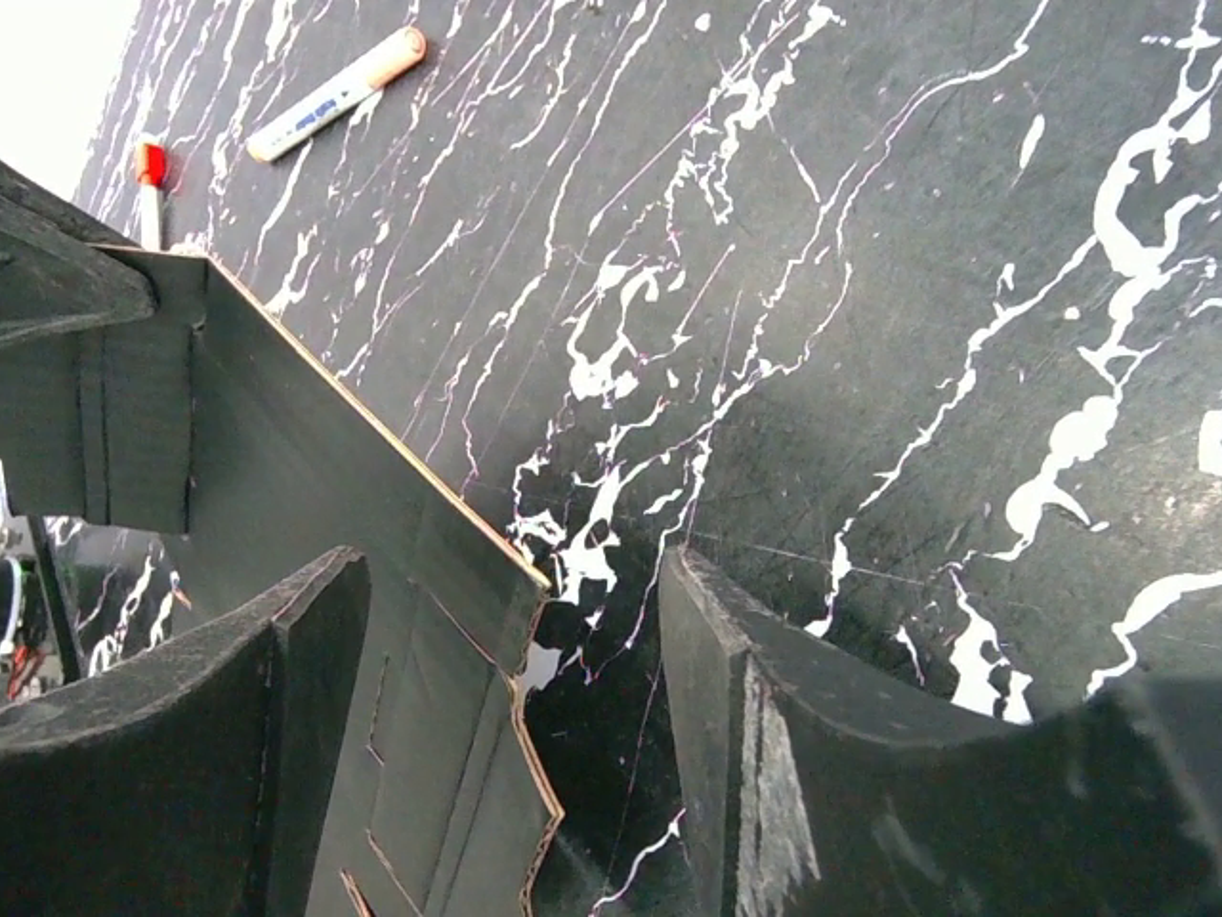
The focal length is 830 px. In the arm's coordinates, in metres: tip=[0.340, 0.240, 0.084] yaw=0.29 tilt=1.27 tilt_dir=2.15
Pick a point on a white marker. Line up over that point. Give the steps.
White marker: pixel (396, 56)
Where the gripper would land: (507, 565)
Gap right in the picture ≈ -0.118 m
Gap up in the picture ≈ 0.222 m
Picture right, in the arm's axes = (cos(yaw), sin(yaw)) = (cos(0.29), sin(0.29)) = (0.958, 0.286)
Picture up, in the arm's axes = (-sin(yaw), cos(yaw)) = (-0.286, 0.958)
Move = gap right × picture right + gap up × picture up = -0.118 × (0.958, 0.286) + 0.222 × (-0.286, 0.958) = (-0.177, 0.179) m
Goal = tip + move = (0.340, 0.240) + (-0.177, 0.179) = (0.163, 0.419) m
Length of the move = √((-0.177)² + 0.179²) = 0.252 m
Lined up already (within 0.02 m)? 0.252 ≥ 0.02, so no
